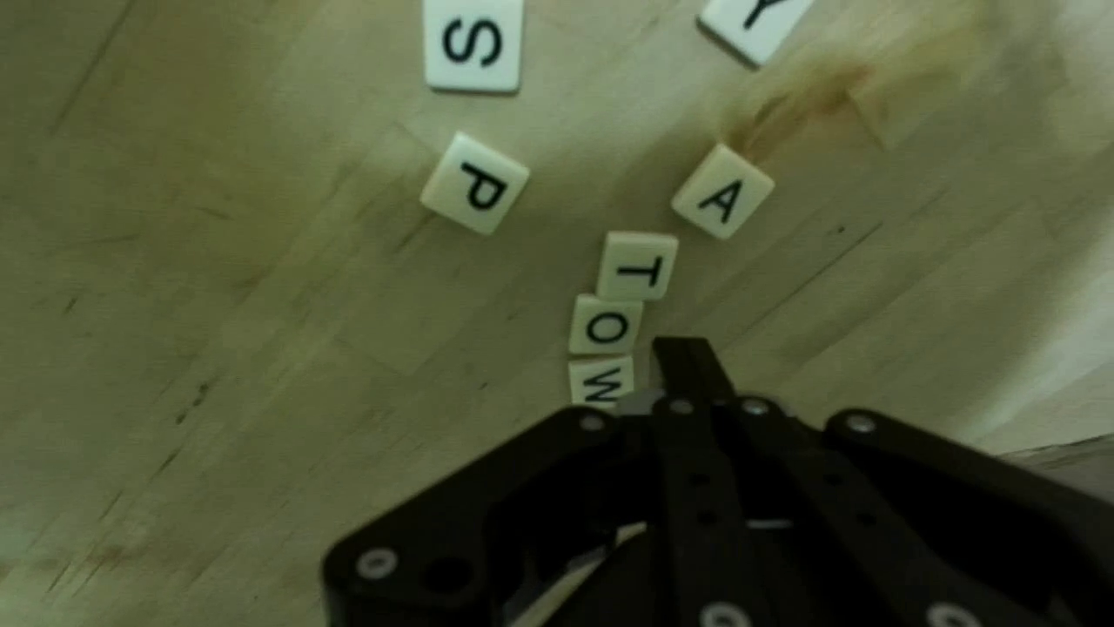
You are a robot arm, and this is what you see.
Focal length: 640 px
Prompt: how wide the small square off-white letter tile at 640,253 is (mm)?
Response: Approx. 20 mm

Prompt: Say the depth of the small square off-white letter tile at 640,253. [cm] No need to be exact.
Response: Approx. 16 cm

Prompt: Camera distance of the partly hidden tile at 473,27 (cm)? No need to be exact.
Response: Approx. 12 cm

